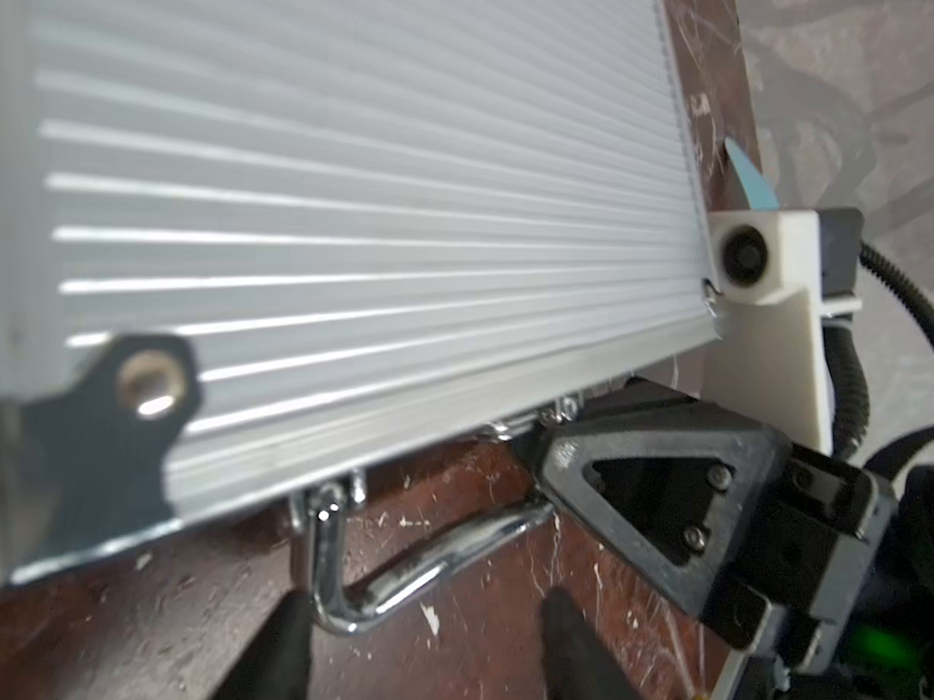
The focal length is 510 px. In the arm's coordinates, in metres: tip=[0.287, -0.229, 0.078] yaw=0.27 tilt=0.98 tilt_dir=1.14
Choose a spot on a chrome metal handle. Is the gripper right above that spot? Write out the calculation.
Chrome metal handle: pixel (358, 605)
Spot straight below the gripper: (282, 568)
Gap right in the picture ~ 0.026 m
Gap up in the picture ~ -0.014 m
Picture right, in the arm's axes = (cos(yaw), sin(yaw)) = (cos(0.27), sin(0.27)) = (0.964, 0.267)
Picture up, in the arm's axes = (-sin(yaw), cos(yaw)) = (-0.267, 0.964)
Move = gap right * picture right + gap up * picture up = 0.026 * (0.964, 0.267) + (-0.014) * (-0.267, 0.964) = (0.029, -0.007) m
Goal = tip + move = (0.287, -0.229) + (0.029, -0.007) = (0.316, -0.236) m
Distance to move = sqrt(0.029**2 + (-0.007)**2) = 0.030 m
Lined up (within 0.02 m)? 0.030 >= 0.02, so no
